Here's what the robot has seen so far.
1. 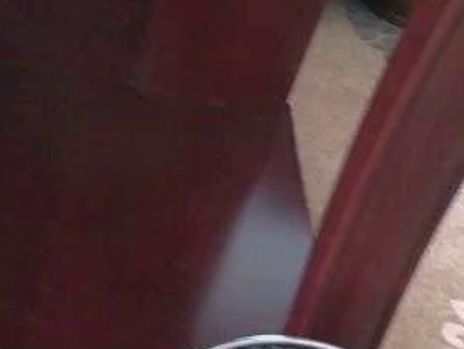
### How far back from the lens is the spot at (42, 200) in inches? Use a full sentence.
The spot at (42, 200) lies at roughly 24.0 inches from the camera.

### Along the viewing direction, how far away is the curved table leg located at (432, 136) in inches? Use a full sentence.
The curved table leg located at (432, 136) appears at a camera distance of 13.7 inches.

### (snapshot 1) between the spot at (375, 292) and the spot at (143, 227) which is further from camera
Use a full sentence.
Of the spot at (375, 292) and the spot at (143, 227), the more remote from the camera is the spot at (143, 227).

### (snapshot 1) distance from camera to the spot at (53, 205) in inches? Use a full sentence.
Measured from the camera, the spot at (53, 205) is 24.0 inches away.

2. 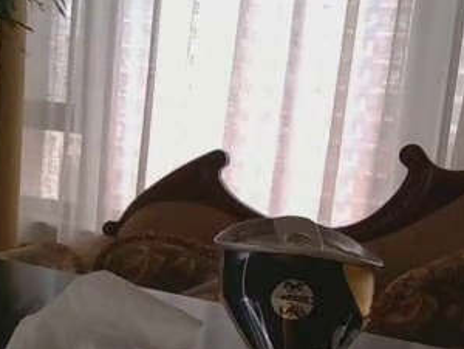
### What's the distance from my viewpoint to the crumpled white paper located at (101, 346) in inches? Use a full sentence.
The z-distance from the camera to the crumpled white paper located at (101, 346) is 10.1 inches.

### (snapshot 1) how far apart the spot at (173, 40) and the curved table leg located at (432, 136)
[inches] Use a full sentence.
In the real scene, the spot at (173, 40) and the curved table leg located at (432, 136) are separated by 16.6 inches, point to point.

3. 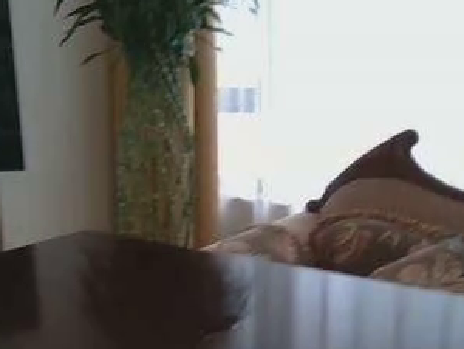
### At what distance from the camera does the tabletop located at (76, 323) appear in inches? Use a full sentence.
In camera coordinates, the tabletop located at (76, 323) has a depth of 24.1 inches.

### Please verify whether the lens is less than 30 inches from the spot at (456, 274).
No.

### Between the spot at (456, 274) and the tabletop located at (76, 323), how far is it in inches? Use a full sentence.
The vector from the tabletop located at (76, 323) to the spot at (456, 274) has a length of 44.4 inches.

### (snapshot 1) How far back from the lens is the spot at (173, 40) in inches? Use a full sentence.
The range from the camera to the spot at (173, 40) is 27.9 inches.

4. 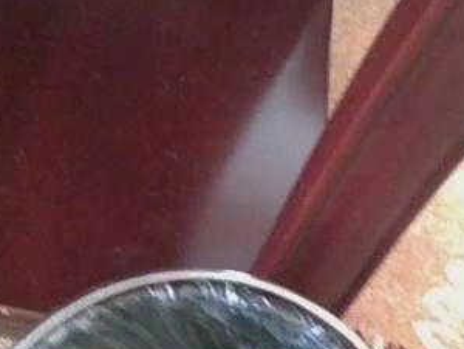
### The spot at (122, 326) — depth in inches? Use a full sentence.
Measured from the camera, the spot at (122, 326) is 11.5 inches away.

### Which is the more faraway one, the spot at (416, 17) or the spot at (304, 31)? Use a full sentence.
Comparing the spot at (304, 31) and the spot at (416, 17), the more distant object is the spot at (304, 31).

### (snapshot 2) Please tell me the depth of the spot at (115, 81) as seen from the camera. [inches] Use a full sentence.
As far as I can tell, the spot at (115, 81) is 99.5 inches from the camera.

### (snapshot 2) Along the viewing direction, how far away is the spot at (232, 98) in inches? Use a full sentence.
As far as I can tell, the spot at (232, 98) is 92.7 inches from the camera.

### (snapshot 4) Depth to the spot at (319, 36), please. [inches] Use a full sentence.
In camera coordinates, the spot at (319, 36) has a depth of 26.6 inches.

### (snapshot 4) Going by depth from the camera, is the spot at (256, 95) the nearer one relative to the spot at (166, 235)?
No.

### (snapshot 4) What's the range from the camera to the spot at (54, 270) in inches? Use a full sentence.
The spot at (54, 270) appears at a camera distance of 18.5 inches.

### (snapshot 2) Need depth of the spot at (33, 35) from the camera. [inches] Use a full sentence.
The camera is separated from the spot at (33, 35) by 104.5 inches.

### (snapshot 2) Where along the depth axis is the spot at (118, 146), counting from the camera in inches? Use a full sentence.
Measured from the camera, the spot at (118, 146) is 99.4 inches away.

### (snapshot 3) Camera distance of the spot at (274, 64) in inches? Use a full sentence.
In camera coordinates, the spot at (274, 64) has a depth of 109.8 inches.

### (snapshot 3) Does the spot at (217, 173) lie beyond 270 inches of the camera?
No.

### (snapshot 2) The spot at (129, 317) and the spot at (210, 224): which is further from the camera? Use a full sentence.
Of the pair the spot at (129, 317) and the spot at (210, 224), the one farther out is the spot at (210, 224).

